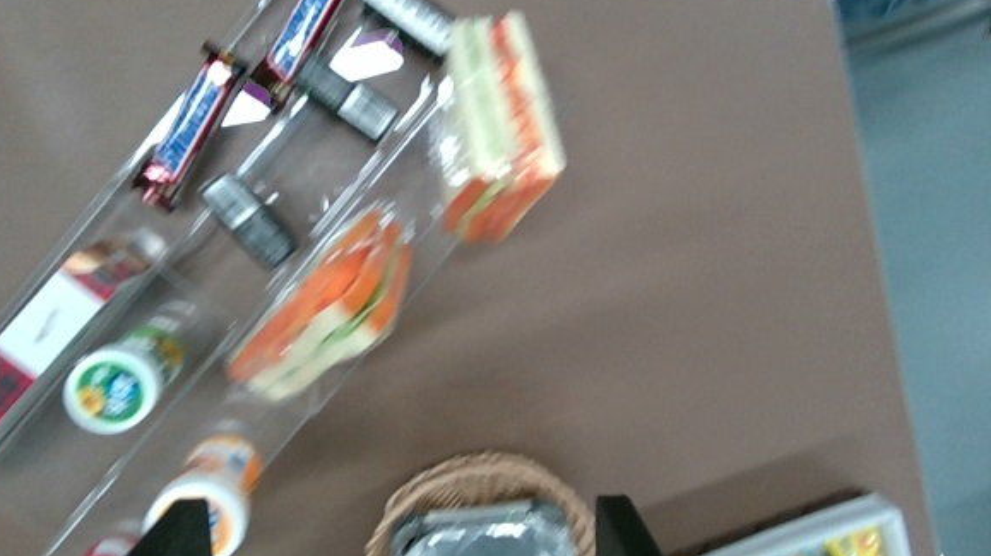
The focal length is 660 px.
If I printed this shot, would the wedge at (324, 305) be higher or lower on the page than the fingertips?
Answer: Higher
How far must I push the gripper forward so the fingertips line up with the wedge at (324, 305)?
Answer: 216mm
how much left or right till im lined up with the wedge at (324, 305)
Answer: Left by 62mm
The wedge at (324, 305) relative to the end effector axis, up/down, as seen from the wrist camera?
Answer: Up by 10mm
